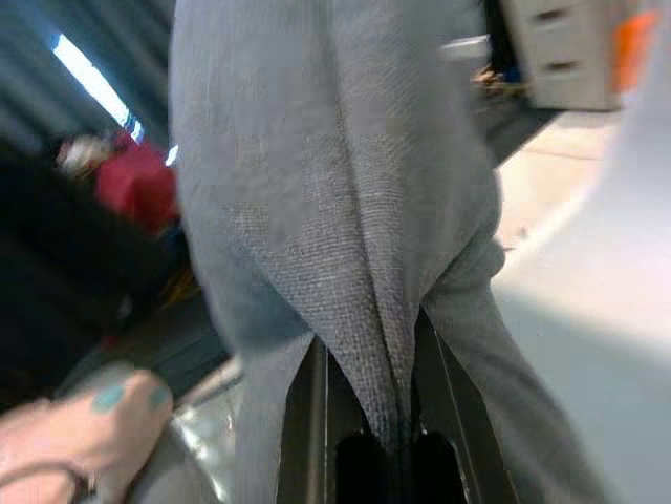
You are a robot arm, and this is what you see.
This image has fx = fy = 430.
3D distance between the point at (x=258, y=97) and the point at (x=29, y=363):
89.1 cm.
the point at (x=29, y=363) camera range:
77.2 cm.
the point at (x=91, y=209) depth (from camera):
85.2 cm.
the point at (x=389, y=469) z distance from camera:
6.4 cm.
the point at (x=387, y=374) depth (from camera):
6.8 cm.
